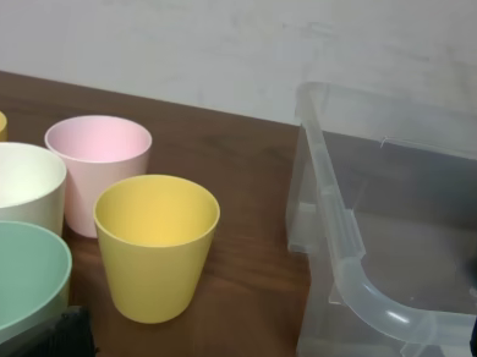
What is the maximum extent of the yellow cup at pixel (157, 212)?
3.9 in
What does the yellow cup at pixel (157, 212) measure across?
2.7 in
